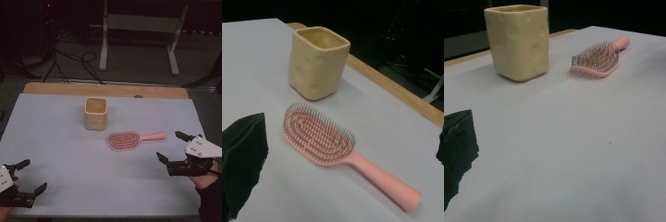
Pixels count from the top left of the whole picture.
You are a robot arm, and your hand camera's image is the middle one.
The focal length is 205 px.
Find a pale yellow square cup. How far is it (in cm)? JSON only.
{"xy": [318, 61], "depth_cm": 33.4}
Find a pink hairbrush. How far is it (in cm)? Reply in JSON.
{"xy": [335, 149], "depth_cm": 30.5}
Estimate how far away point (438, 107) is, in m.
1.696
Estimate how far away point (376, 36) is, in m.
1.628
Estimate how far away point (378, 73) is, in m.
0.593
